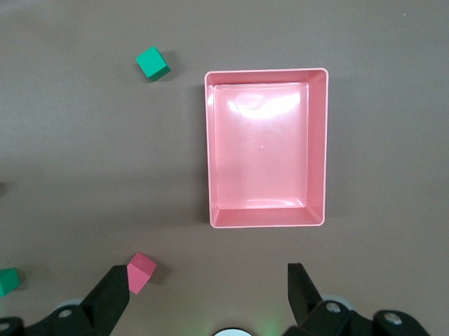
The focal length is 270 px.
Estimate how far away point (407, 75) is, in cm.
61.0
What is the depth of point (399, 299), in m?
0.698
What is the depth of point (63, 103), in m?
0.640
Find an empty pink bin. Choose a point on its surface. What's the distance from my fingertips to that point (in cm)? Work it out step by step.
Where the fingertips would meet: pixel (208, 267), depth: about 16.4 cm
Empty pink bin: pixel (266, 218), depth: about 60.9 cm
Forward = object depth - fingertip depth = 60.9 - 16.4 = 44.5 cm
Right of the fingertips: about 10.2 cm
Down from the fingertips: about 5.2 cm
Total distance = sqrt(forward^2 + right^2 + down^2) = sqrt(44.5^2 + 10.2^2 + 5.2^2) = 45.9 cm
